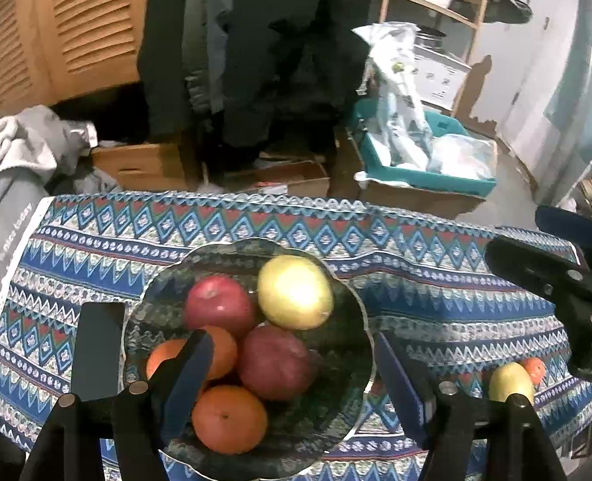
**Question:** Compare the depth of the spot at pixel (x=169, y=402) and the spot at pixel (x=409, y=479). Which is farther?
[A] the spot at pixel (x=169, y=402)
[B] the spot at pixel (x=409, y=479)
**Answer:** B

**Question:** How far is the fruit bowl at pixel (x=356, y=317) from me, looking through this camera?
[A] 16.0 inches
[B] 26.3 inches
[C] 9.7 inches
**Answer:** C

**Question:** Need depth of the spot at pixel (x=247, y=323) from the camera.
[A] 4.8 inches
[B] 38.2 inches
[C] 9.6 inches
[D] 19.2 inches
**Answer:** C

